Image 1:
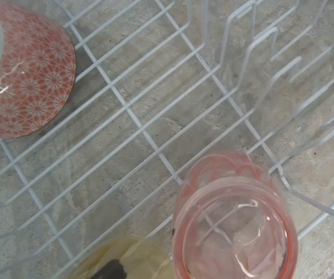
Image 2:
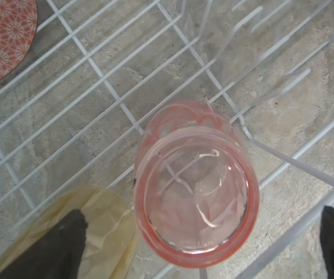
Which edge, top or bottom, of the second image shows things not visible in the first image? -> Bottom
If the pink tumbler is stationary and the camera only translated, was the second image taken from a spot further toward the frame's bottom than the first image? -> Yes
